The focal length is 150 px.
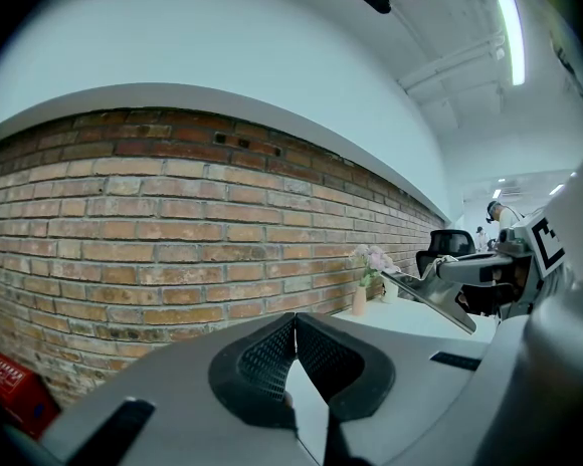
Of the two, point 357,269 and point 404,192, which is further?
point 404,192

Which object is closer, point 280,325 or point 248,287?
point 280,325

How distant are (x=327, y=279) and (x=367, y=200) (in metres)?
0.460

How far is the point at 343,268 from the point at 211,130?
27.67 inches

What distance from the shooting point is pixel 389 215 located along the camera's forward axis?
83.9 centimetres

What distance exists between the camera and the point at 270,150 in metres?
0.482

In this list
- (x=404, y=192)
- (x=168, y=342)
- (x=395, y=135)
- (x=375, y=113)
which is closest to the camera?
(x=168, y=342)

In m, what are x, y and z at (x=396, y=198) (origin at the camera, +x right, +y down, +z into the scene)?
(0.715, -0.243, 0.905)

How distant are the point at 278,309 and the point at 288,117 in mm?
602

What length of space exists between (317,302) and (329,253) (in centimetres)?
19.8

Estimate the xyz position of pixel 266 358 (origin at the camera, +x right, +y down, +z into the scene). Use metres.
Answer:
(-0.013, 0.064, 0.063)

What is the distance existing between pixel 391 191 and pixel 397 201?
0.334 ft

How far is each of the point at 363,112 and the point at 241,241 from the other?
710 mm

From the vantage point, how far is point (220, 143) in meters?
0.402

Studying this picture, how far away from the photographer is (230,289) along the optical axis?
15.76 inches

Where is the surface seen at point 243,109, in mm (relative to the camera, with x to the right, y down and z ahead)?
(-134, -348, 352)

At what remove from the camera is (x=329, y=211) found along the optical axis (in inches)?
23.34

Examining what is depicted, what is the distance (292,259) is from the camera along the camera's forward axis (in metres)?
0.503

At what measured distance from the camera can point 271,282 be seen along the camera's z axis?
0.463m

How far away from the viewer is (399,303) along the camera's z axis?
615mm

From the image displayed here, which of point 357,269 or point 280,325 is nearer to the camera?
point 280,325

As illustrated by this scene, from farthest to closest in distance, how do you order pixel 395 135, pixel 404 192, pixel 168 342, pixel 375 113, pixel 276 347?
pixel 404 192, pixel 395 135, pixel 375 113, pixel 168 342, pixel 276 347

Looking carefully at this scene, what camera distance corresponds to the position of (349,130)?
0.471m
